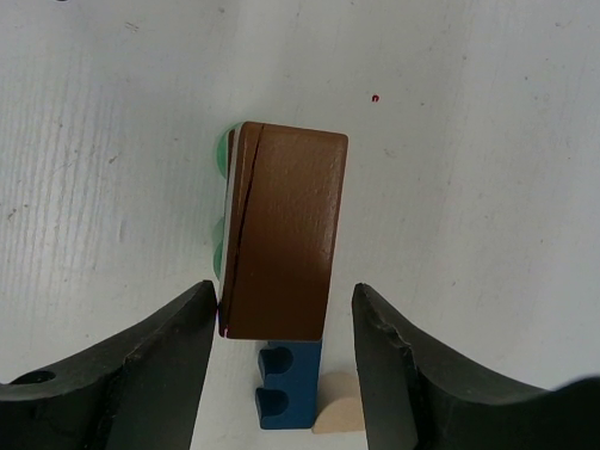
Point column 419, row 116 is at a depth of 27.1 cm.
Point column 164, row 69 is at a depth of 24.1 cm.
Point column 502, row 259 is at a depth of 29.7 cm.
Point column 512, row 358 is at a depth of 31.1 cm.
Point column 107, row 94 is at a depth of 23.8 cm.
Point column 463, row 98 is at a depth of 27.4 cm.
